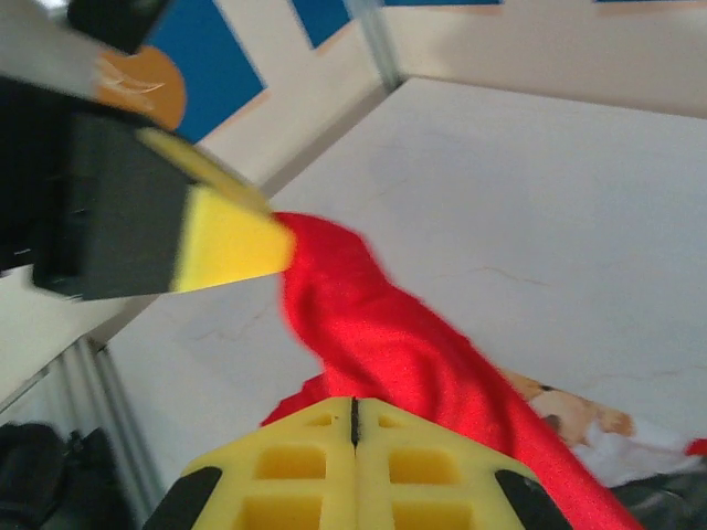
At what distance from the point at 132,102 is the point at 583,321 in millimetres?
631

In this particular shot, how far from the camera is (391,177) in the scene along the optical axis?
0.645 m

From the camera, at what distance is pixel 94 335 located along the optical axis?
70.8 cm

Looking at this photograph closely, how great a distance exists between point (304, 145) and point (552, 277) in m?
0.529

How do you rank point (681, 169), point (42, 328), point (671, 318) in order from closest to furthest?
point (671, 318)
point (681, 169)
point (42, 328)

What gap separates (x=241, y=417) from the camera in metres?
0.478

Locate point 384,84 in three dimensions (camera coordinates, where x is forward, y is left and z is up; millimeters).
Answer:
(855, -66, 357)

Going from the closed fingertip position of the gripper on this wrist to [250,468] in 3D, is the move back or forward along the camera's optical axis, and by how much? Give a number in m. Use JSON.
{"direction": "back", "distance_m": 0.030}

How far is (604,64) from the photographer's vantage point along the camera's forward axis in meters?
0.532

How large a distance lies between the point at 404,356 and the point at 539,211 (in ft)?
1.380

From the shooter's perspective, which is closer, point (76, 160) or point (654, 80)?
point (76, 160)

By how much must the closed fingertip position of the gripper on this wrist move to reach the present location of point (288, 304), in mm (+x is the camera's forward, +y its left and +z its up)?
(58, 23, 20)

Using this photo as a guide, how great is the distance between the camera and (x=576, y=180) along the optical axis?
503 millimetres

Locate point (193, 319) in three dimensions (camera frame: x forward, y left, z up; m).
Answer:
(0.618, 0.225, -0.078)

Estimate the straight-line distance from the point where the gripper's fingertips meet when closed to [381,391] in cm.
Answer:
4.8

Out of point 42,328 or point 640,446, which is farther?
point 42,328

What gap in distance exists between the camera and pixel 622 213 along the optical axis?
0.451 m

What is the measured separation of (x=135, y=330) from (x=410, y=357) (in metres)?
0.628

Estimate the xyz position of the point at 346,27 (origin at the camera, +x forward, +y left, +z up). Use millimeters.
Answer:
(765, 9, 423)

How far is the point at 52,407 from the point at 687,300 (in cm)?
77.8

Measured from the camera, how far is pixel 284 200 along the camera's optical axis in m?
0.721

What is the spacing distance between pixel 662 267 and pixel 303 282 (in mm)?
393

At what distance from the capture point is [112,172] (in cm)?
13.2

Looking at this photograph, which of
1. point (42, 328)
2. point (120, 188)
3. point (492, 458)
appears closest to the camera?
point (492, 458)

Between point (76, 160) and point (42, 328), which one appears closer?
point (76, 160)

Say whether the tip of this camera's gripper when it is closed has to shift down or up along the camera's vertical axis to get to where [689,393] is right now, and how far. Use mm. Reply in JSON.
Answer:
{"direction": "down", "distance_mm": 65}

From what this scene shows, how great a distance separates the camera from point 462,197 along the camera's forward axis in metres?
0.561
